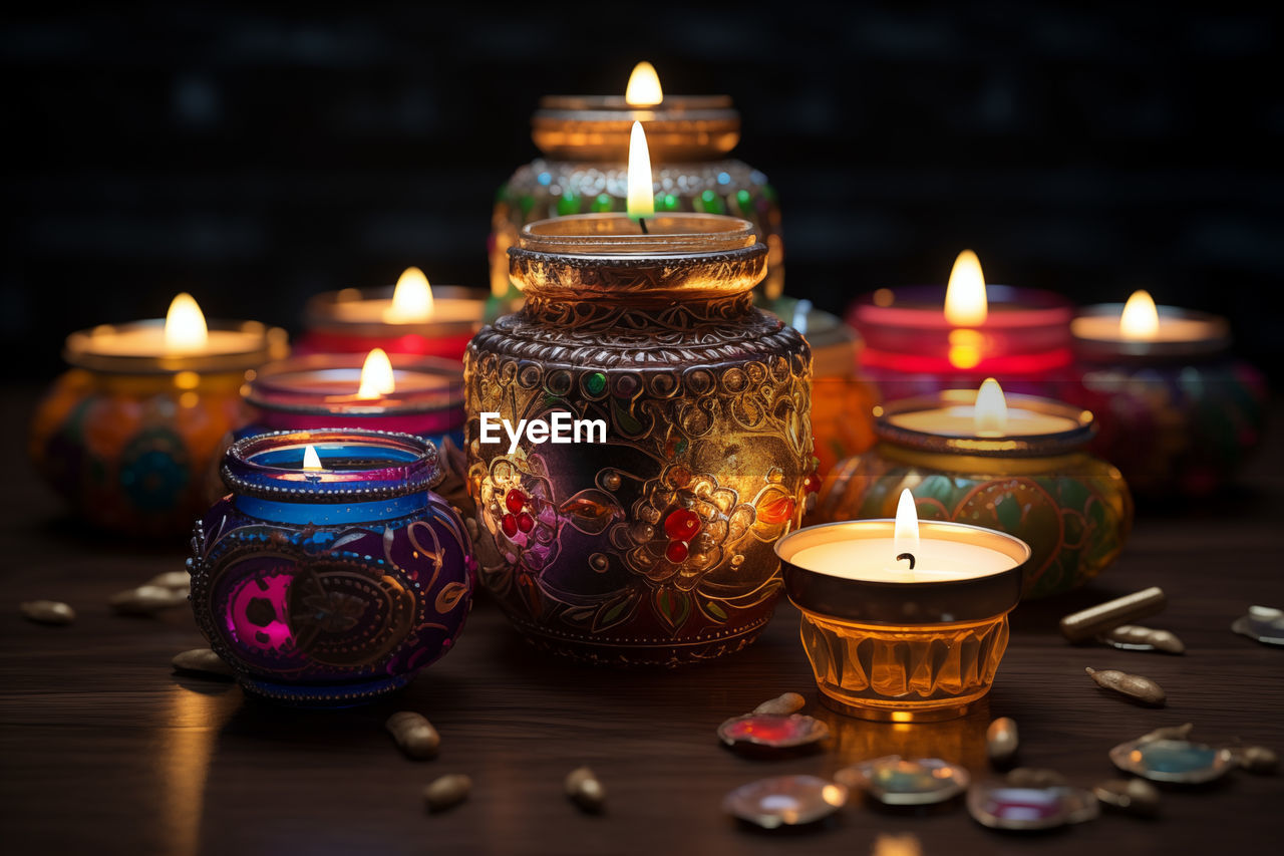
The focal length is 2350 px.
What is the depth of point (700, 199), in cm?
71.6
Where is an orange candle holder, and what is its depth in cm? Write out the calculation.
Position in the image: (145, 424)
Edge pixels: (55, 489), (281, 329)
Apparent size = √((281 - 55)² + (489 - 329)²) = 277 px
Physical size ≈ 8.7 cm
Distance = focal length × physical size / apparent size = 2350 × 8.7 / 277 = 73.8 cm
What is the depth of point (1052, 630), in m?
0.654
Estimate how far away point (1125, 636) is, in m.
0.640
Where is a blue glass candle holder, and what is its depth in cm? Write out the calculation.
Position in the image: (331, 566)
Edge pixels: (237, 676), (431, 445)
Apparent size = √((431 - 237)² + (676 - 445)²) = 302 px
Physical size ≈ 7.5 cm
Distance = focal length × physical size / apparent size = 2350 × 7.5 / 302 = 58.4 cm
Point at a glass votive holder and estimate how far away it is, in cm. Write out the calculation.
Position in the image: (995, 485)
Edge pixels: (842, 462), (1132, 518)
Apparent size = √((1132 - 842)² + (518 - 462)²) = 295 px
Physical size ≈ 8.4 cm
Distance = focal length × physical size / apparent size = 2350 × 8.4 / 295 = 66.9 cm
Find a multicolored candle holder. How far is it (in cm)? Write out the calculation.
Position in the image: (661, 447)
Edge pixels: (638, 662), (650, 219)
Apparent size = √((650 - 638)² + (662 - 219)²) = 443 px
Physical size ≈ 11.5 cm
Distance = focal length × physical size / apparent size = 2350 × 11.5 / 443 = 61.0 cm
